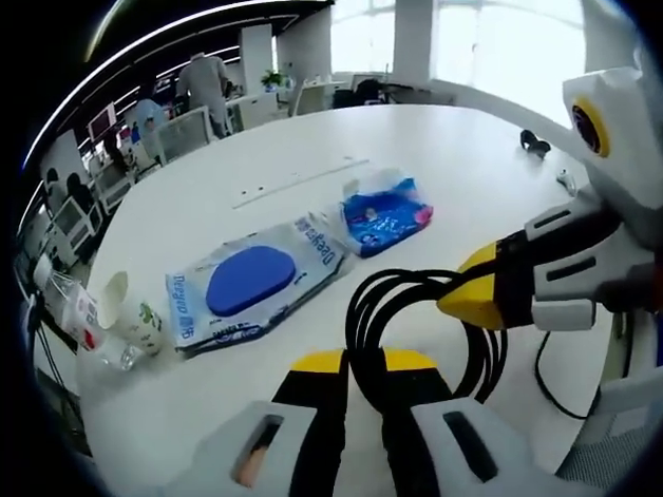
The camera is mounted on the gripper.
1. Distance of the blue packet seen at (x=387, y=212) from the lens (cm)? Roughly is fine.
29 cm
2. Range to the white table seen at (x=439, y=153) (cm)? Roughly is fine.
48 cm
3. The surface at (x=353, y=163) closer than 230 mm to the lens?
no
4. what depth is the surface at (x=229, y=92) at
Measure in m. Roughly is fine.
3.73 m
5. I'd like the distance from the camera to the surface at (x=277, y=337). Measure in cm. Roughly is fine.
20 cm
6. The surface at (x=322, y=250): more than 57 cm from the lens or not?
no
